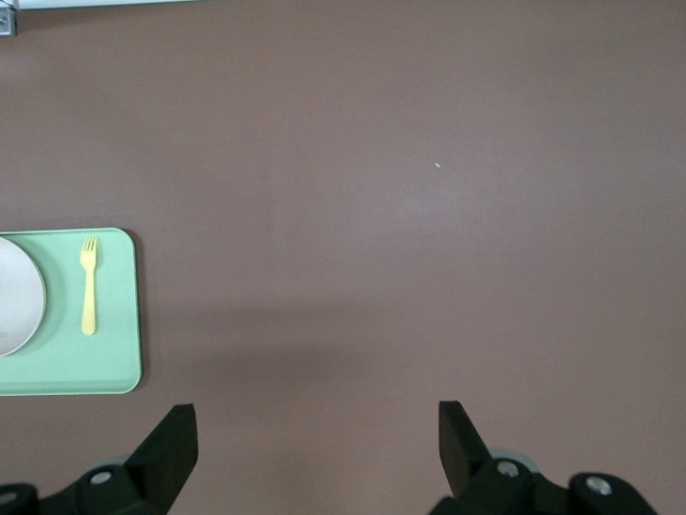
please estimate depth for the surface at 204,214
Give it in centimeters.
About 65.3 cm

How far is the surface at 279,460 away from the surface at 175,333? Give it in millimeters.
About 266 mm

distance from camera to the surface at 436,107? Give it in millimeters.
About 626 mm

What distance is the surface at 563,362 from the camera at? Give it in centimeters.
About 63.4 cm

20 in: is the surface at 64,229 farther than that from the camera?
Yes

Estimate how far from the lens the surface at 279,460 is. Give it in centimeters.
About 66.7 cm

